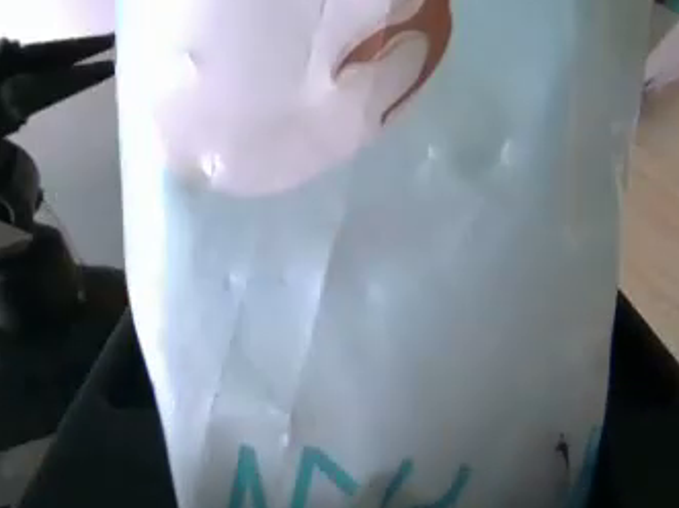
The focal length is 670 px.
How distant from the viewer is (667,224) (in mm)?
330

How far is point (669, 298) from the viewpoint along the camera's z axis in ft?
0.966

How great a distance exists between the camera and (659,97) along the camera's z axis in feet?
1.399

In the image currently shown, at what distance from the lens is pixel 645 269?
0.310 meters
